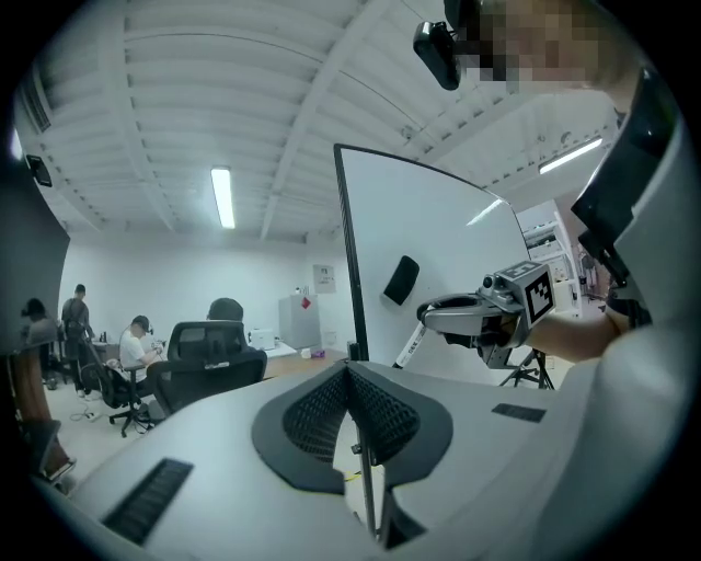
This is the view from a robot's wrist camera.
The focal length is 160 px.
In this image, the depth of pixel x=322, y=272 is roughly 3.5 m.
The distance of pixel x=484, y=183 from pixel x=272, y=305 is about 4.6 m.
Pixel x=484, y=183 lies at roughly 2.3 m from the camera.
